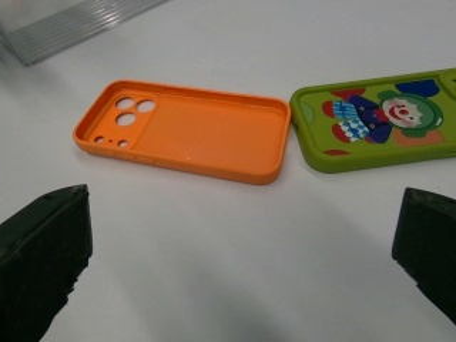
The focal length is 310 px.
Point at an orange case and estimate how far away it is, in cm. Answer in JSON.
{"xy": [203, 131], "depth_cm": 23.3}
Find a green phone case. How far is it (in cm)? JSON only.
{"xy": [411, 117], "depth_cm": 20.8}
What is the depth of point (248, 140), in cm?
22.2
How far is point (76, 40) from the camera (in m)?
0.34
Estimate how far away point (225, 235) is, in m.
0.18
